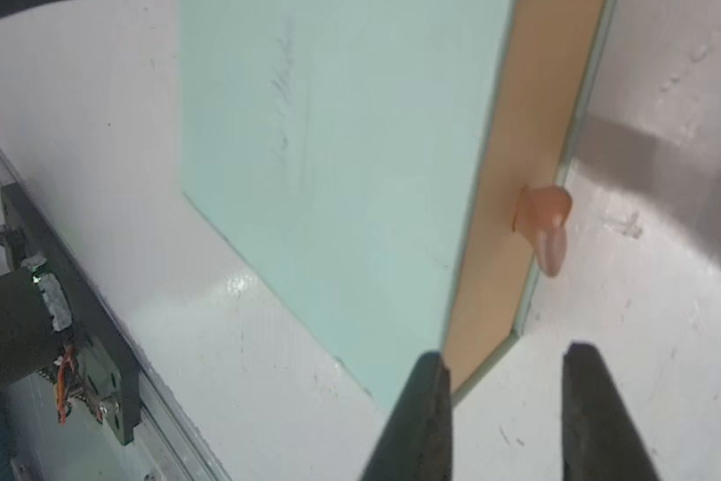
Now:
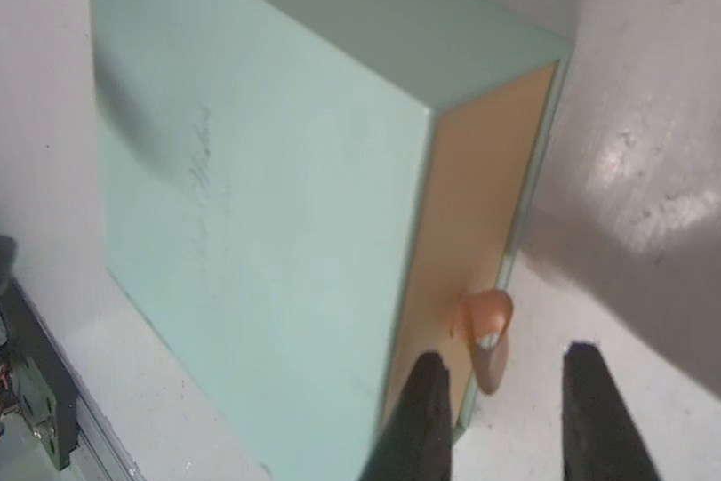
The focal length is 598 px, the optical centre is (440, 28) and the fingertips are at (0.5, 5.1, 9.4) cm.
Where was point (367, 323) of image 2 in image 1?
[449, 195]
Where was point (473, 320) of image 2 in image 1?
[535, 212]
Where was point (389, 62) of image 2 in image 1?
out of view
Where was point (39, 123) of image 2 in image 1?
[102, 107]
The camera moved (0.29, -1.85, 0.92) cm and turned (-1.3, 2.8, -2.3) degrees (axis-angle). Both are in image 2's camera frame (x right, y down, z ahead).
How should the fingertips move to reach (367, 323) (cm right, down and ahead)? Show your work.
Match in image 1: (449, 195)
Lens distortion: small
Without the rotation = (449, 195) rotated by (1.3, -2.8, 2.3) degrees = (413, 180)
Shift in y = 180 − 323 = -143 px
Pixels from centre = 180 − 28 = 152 px
Depth = (focal length × move down − pixels from centre × move ahead) ÷ shift = (598 × (-1.85) − 152 × 0.92) ÷ (-143) = (-1106.3 − 139.84) ÷ (-143) = -1246.14 ÷ (-143) = 8.7 cm
Right of the camera ≈ -1.1 cm
Down from the camera ≈ 4.0 cm
From the fingertips = (right, down, depth) − fingertips = (-1.1, 4.0, 8.7) − (0.5, 5.1, 9.4) = (-1.6, -1.1, -0.7) cm
Between the fingers? maybe
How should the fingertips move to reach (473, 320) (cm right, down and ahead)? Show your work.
Match in image 1: (535, 212)
Lens distortion: small
Without the rotation = (535, 212) rotated by (1.3, -2.8, 2.3) degrees = (498, 199)
Shift in y = 199 − 320 = -121 px
Pixels from centre = 199 − 28 = 171 px
Depth = (focal length × move down − pixels from centre × move ahead) ÷ shift = (598 × (-1.85) − 171 × 0.92) ÷ (-121) = (-1106.3 − 157.32) ÷ (-121) = -1263.62 ÷ (-121) = 10.4 cm
Right of the camera ≈ 0.6 cm
Down from the camera ≈ 4.8 cm
From the fingertips = (right, down, depth) − fingertips = (0.6, 4.8, 10.4) − (0.5, 5.1, 9.4) = (0.1, -0.3, 1.0) cm
Between the fingers? maybe
